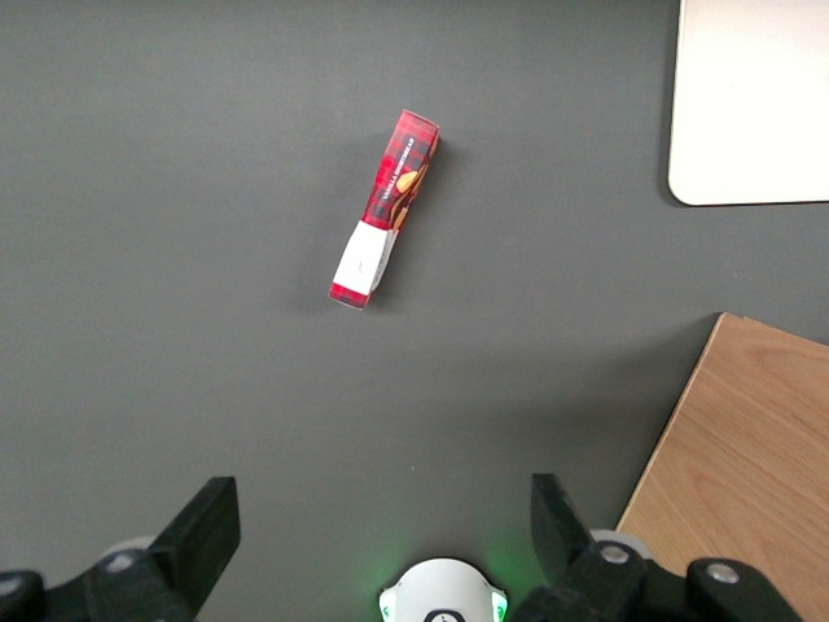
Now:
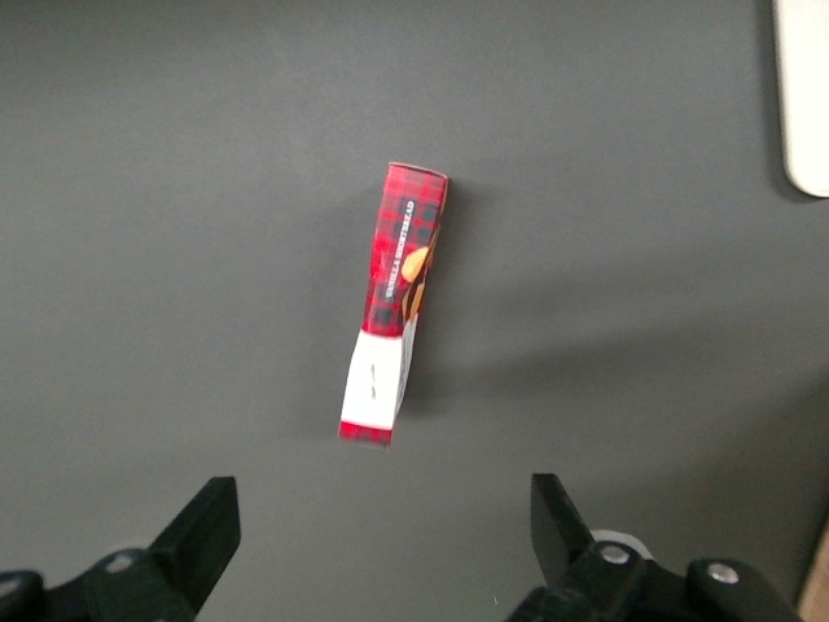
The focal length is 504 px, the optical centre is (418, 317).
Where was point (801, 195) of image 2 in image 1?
[675, 200]
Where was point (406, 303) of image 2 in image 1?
[394, 212]
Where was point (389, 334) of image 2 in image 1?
[379, 225]
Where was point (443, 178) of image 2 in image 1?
[437, 127]
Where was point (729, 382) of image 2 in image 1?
[609, 326]
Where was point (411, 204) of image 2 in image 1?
[412, 140]
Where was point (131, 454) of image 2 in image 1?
[155, 301]
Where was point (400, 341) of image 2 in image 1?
[386, 234]
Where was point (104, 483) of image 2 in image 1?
[127, 322]
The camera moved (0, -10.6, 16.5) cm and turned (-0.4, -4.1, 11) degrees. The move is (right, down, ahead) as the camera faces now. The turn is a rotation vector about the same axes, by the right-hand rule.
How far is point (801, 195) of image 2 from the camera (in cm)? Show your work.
Match in image 1: (675, 200)
Lens distortion: small
With the camera's turn undone = (675, 200) rotated by (0.4, 4.1, -11) degrees = (694, 139)
Parallax in x = 694 - 801 = -107 px
Pixels from centre = 694 - 418 = 276 px
Depth = (focal length · move right - pixels from centre · move ahead) / parallax = (504 · 0 - 276 · 16.5) / (-107) = (0 - 4554) / (-107) = -4554 / (-107) = 42.6 cm
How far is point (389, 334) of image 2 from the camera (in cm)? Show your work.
Match in image 1: (379, 225)
Lens distortion: small
With the camera's turn undone = (379, 225) rotated by (0.4, 4.1, -11) degrees = (398, 227)
Parallax in y = 227 - 334 = -107 px
Pixels from centre = 227 - 317 = -90 px
Depth = (focal length · move down - pixels from centre · move ahead) / parallax = (504 · (-10.6) - (-90) · 16.5) / (-107) = (-5342.4 - (-1485)) / (-107) = -3857.4 / (-107) = 36.1 cm
